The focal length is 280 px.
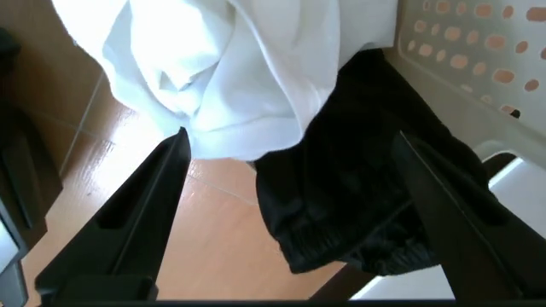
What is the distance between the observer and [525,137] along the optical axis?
0.296m

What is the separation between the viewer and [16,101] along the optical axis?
0.480m

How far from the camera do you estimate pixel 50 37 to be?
448 mm

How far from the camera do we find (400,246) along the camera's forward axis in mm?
276

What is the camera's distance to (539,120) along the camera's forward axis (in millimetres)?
287

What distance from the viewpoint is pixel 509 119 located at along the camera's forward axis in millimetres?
312

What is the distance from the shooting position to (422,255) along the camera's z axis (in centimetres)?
26.8
